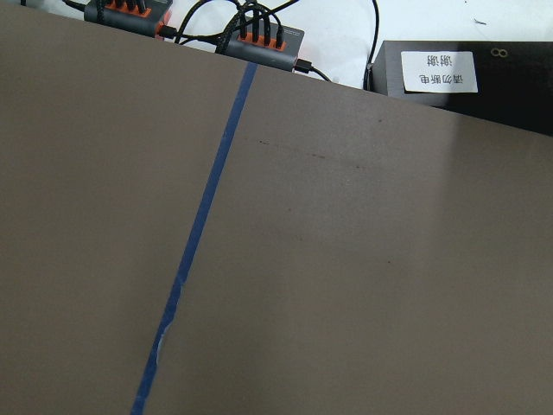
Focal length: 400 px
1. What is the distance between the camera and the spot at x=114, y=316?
34.5 cm
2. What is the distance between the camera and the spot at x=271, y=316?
34.7 cm
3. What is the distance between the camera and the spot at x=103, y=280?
35.1 cm
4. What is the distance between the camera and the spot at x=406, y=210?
37.0 cm
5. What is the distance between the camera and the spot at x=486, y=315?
35.1 cm
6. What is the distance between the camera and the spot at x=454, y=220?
36.9 cm
